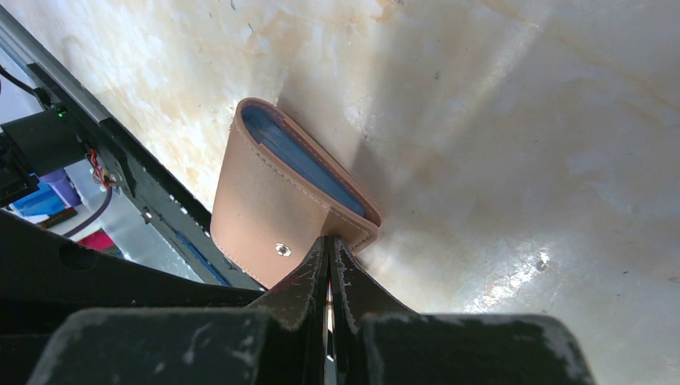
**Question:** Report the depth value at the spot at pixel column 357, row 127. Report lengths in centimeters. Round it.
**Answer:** The spot at pixel column 357, row 127 sits about 12 cm away.

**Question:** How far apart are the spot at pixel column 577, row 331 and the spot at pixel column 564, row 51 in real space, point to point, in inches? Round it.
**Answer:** About 3 in apart.

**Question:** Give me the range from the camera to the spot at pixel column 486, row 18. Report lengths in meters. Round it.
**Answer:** It's about 0.08 m away.

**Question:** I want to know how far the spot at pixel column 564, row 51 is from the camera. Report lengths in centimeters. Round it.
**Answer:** Roughly 7 cm.

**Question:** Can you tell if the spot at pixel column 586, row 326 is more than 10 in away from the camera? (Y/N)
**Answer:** N.

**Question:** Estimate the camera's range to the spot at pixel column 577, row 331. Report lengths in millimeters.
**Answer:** The spot at pixel column 577, row 331 sits about 105 mm away.

